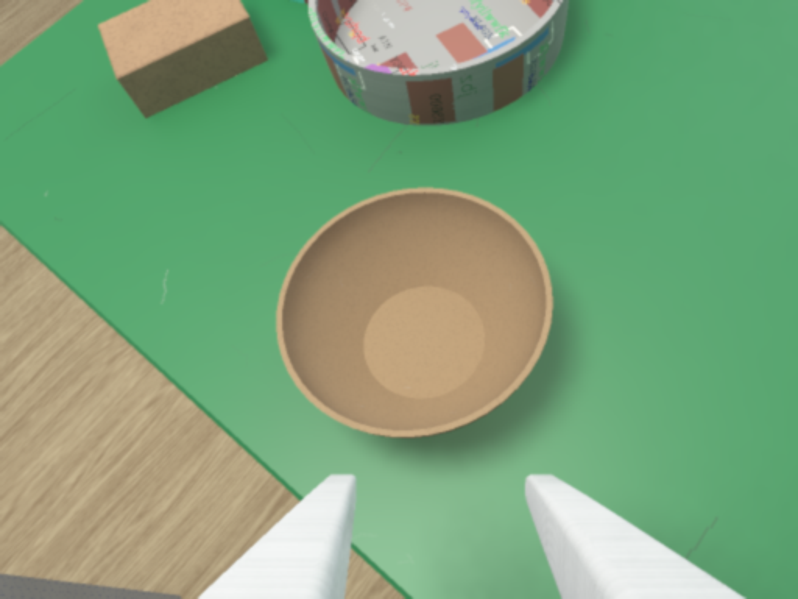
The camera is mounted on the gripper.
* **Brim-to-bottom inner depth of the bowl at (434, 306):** 0.035 meters
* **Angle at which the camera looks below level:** 60 deg
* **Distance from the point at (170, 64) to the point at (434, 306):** 0.201 meters
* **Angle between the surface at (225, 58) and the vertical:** 0 deg
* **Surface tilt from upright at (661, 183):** 90 deg
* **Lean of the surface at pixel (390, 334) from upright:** 90 deg
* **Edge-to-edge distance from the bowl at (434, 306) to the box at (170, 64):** 0.152 meters
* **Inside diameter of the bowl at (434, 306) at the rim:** 0.096 meters
